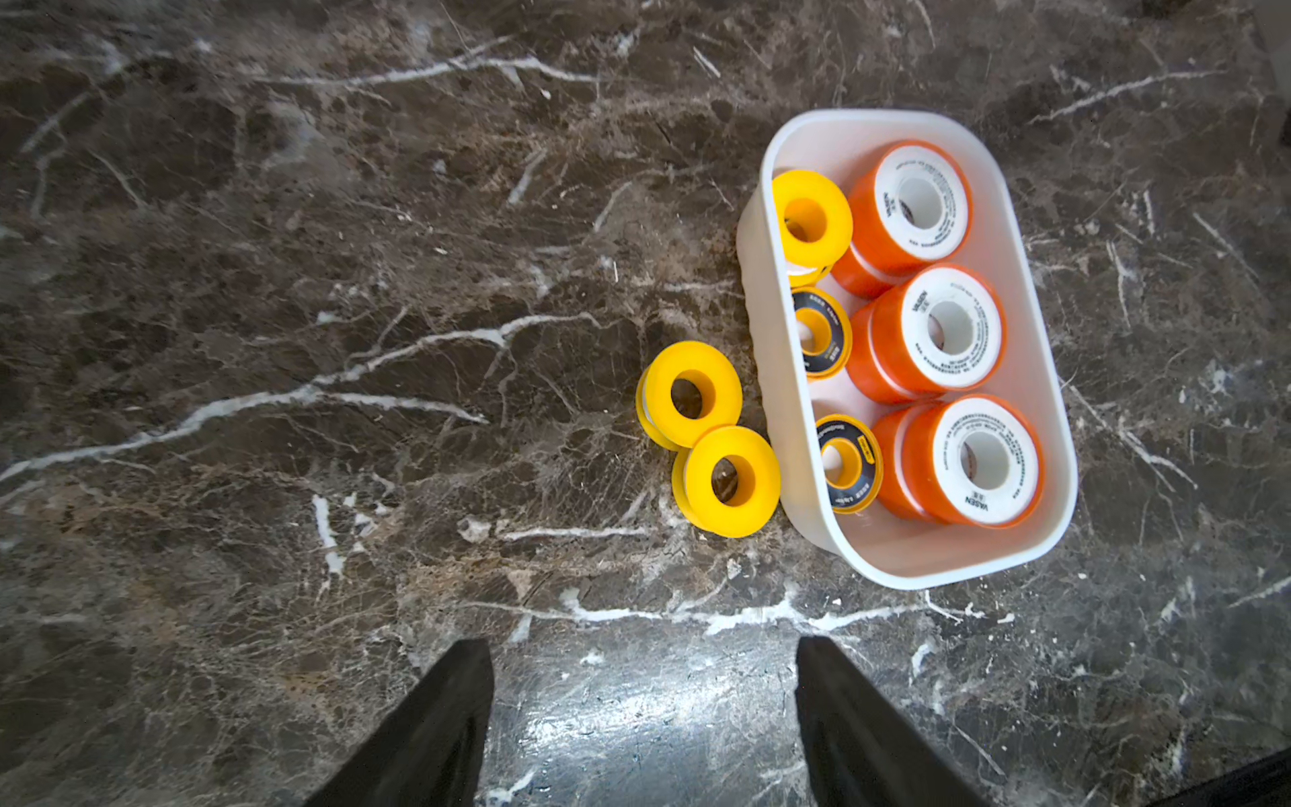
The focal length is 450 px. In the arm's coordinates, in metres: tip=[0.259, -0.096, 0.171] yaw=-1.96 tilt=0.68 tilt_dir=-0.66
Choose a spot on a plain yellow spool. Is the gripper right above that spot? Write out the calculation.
Plain yellow spool: at (733, 444)
Going straight down, the gripper lands at: (578, 553)
Gap right in the image ≈ 0.084 m
Gap up in the image ≈ 0.056 m
Image right, in the arm's axes = (cos(yaw), sin(yaw)) = (cos(-1.96), sin(-1.96)) = (-0.379, -0.925)
Image up, in the arm's axes = (-sin(yaw), cos(yaw)) = (0.925, -0.379)
Move = gap right × image right + gap up × image up = 0.084 × (-0.379, -0.925) + 0.056 × (0.925, -0.379) = (0.020, -0.099) m
New position = tip + move = (0.259, -0.096) + (0.020, -0.099) = (0.279, -0.195) m
Length of the move = √(0.020² + (-0.099)²) = 0.101 m
Lined up (within 0.02 m)? 0.101 ≥ 0.02, so no
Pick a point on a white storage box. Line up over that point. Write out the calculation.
White storage box: at (903, 553)
Going straight down, the gripper lands at: (578, 553)
Gap right in the image ≈ 0.185 m
Gap up in the image ≈ -0.002 m
Image right, in the arm's axes = (cos(yaw), sin(yaw)) = (cos(-1.96), sin(-1.96)) = (-0.379, -0.925)
Image up, in the arm's axes = (-sin(yaw), cos(yaw)) = (0.925, -0.379)
Move = gap right × image right + gap up × image up = 0.185 × (-0.379, -0.925) + (-0.002) × (0.925, -0.379) = (-0.072, -0.170) m
New position = tip + move = (0.259, -0.096) + (-0.072, -0.170) = (0.187, -0.266) m
Length of the move = √((-0.072)² + (-0.170)²) = 0.185 m
Lined up before moving (within 0.02 m)? 0.185 ≥ 0.02, so no
